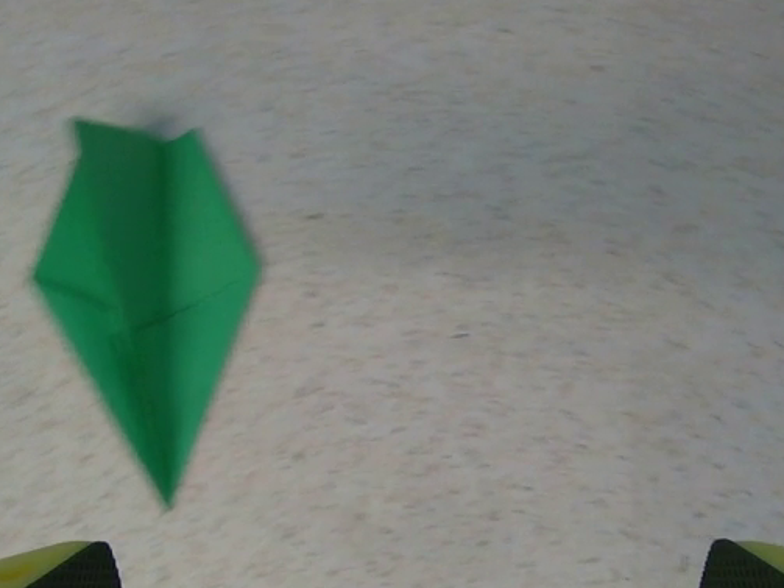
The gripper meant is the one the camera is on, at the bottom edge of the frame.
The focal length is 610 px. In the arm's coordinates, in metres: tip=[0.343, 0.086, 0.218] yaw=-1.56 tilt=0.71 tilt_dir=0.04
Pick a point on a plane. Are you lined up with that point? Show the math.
Plane: at (150, 309)
Spot straight below the gripper: (418, 524)
Error right in the picture ≈ -0.136 m
Error up in the picture ≈ 0.105 m
Picture right, in the arm's axes = (cos(yaw), sin(yaw)) = (cos(-1.56), sin(-1.56)) = (0.011, -1.000)
Picture up, in the arm's axes = (-sin(yaw), cos(yaw)) = (1.000, 0.011)
Move = error right × picture right + error up × picture up = -0.136 × (0.011, -1.000) + 0.105 × (1.000, 0.011) = (0.104, 0.137) m
Target = tip + move = (0.343, 0.086) + (0.104, 0.137) = (0.447, 0.223) m
Length of the move = √(0.104² + 0.137²) = 0.172 m
Lined up (within 0.02 m)? 0.172 ≥ 0.02, so no
